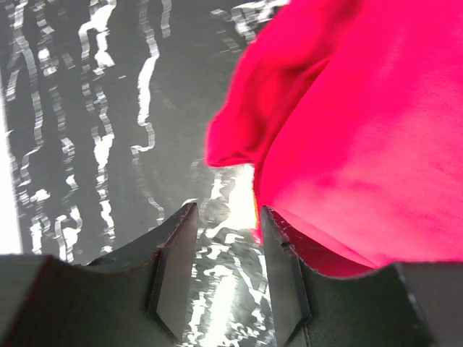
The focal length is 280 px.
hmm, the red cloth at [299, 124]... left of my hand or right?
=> Right.
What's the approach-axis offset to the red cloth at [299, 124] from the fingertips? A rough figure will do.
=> 0.05 m.
